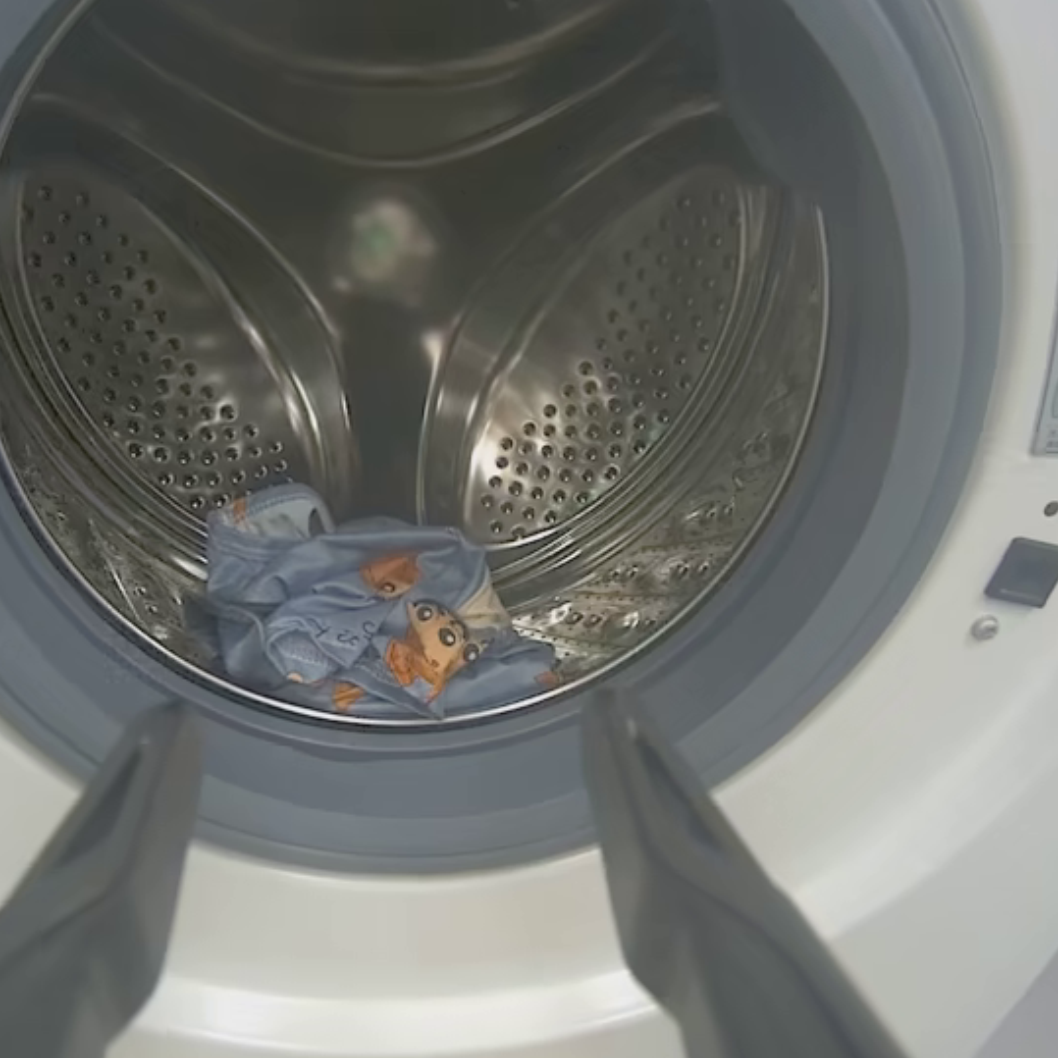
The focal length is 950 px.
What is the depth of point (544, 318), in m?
0.60
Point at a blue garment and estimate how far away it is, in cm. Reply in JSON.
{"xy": [362, 615], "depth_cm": 42.9}
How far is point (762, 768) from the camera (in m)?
0.35
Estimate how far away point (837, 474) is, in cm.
31.1
